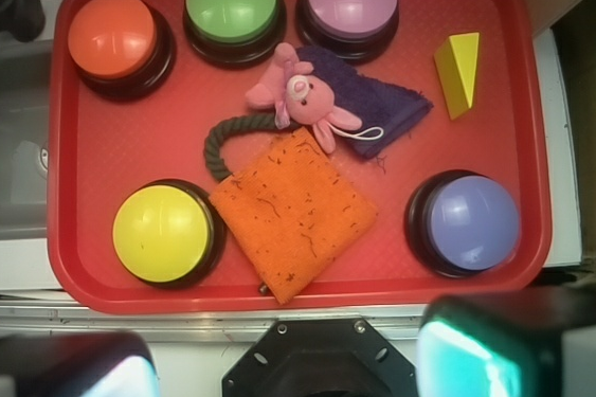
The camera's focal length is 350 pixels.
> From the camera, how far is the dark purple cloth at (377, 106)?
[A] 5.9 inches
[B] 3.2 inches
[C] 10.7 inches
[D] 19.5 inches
C
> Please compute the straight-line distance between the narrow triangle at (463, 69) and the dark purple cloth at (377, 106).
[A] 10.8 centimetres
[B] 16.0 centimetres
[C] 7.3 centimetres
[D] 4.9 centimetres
C
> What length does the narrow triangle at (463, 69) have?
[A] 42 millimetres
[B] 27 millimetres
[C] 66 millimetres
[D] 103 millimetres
C
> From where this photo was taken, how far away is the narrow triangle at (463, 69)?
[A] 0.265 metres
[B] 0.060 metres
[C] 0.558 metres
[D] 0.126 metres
A
